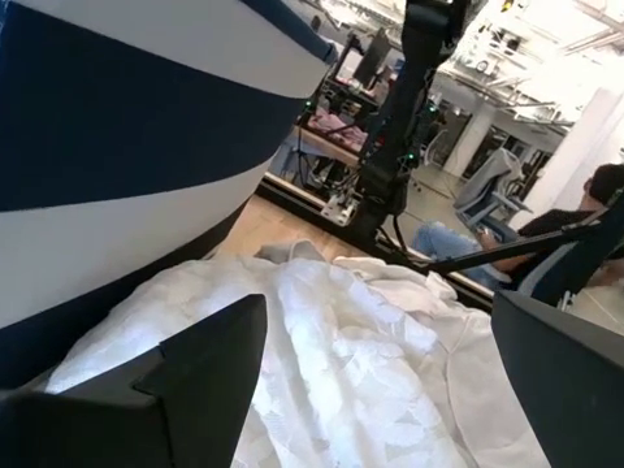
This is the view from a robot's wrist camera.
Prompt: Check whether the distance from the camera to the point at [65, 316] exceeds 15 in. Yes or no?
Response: No.

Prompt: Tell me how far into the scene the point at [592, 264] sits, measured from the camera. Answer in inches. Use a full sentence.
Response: The point at [592, 264] has a depth from the camera of 27.3 in.

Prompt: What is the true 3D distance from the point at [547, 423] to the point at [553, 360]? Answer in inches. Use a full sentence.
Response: A straight line from the point at [547, 423] to the point at [553, 360] would be 0.5 in long.

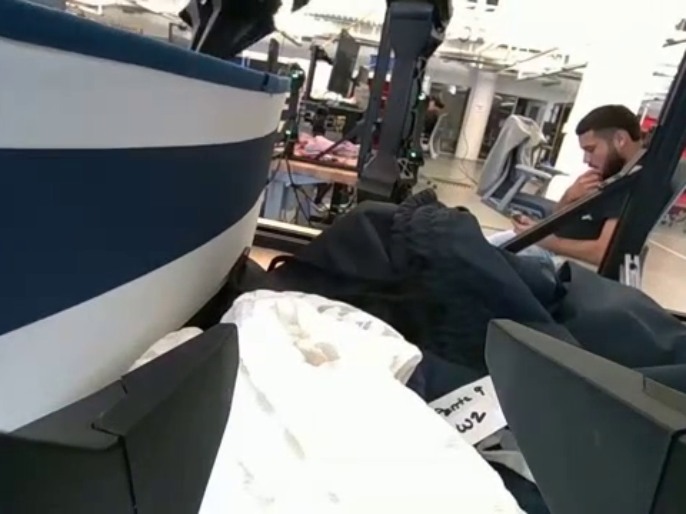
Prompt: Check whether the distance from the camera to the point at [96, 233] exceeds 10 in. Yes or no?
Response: No.

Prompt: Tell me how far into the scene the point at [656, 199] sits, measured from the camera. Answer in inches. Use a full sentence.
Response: The point at [656, 199] has a depth from the camera of 26.9 in.

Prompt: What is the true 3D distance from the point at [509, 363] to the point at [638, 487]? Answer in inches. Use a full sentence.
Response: A straight line from the point at [509, 363] to the point at [638, 487] would be 1.3 in long.

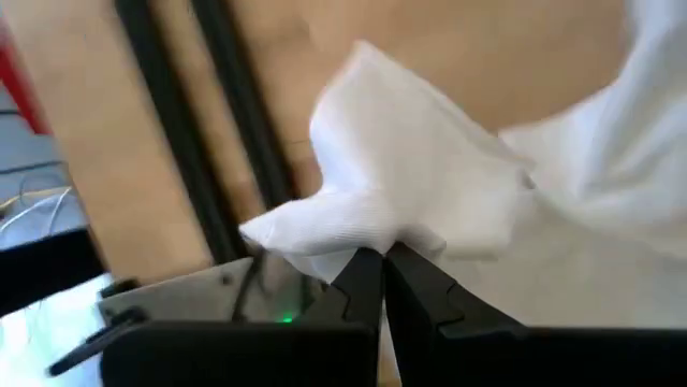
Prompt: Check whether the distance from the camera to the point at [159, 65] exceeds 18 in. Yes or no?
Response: No.

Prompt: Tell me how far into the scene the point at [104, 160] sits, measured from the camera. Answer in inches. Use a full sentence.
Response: The point at [104, 160] has a depth from the camera of 11.0 in.

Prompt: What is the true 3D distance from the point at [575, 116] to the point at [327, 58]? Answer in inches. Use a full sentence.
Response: A straight line from the point at [575, 116] to the point at [327, 58] would be 6.0 in long.

